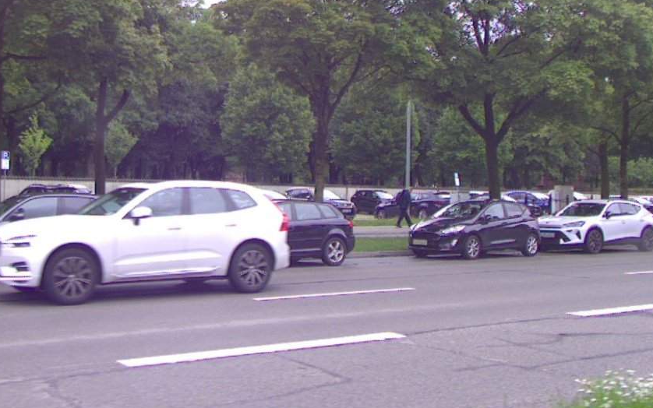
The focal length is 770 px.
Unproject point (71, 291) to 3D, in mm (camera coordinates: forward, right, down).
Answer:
(10388, -3577, 1187)

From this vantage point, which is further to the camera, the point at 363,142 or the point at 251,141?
the point at 363,142

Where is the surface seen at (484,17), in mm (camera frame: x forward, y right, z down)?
(25660, 4932, -5775)

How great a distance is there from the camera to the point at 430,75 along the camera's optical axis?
1028 inches

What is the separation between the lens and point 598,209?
23.7 m

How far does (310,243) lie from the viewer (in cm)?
1228

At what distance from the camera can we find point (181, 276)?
12.5 metres

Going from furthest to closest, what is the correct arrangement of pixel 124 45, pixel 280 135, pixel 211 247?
1. pixel 280 135
2. pixel 124 45
3. pixel 211 247

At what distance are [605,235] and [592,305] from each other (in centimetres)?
1383

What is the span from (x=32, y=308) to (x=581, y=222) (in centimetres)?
1770

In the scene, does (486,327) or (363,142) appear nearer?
(486,327)

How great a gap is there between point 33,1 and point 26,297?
5950 millimetres

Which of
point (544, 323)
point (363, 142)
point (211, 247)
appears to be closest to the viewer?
point (544, 323)

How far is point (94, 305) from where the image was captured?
9.42 metres

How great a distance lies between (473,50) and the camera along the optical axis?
23.0m

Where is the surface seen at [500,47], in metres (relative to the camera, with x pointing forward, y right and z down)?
(26.64, 5.61, -4.98)

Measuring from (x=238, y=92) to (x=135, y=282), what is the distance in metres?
46.7

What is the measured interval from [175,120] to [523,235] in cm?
5062

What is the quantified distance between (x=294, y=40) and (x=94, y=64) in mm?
5164

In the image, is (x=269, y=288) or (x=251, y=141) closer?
(x=269, y=288)

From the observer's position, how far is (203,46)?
76.0ft

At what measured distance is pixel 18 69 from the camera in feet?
78.3

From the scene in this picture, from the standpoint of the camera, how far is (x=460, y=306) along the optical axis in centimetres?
1006
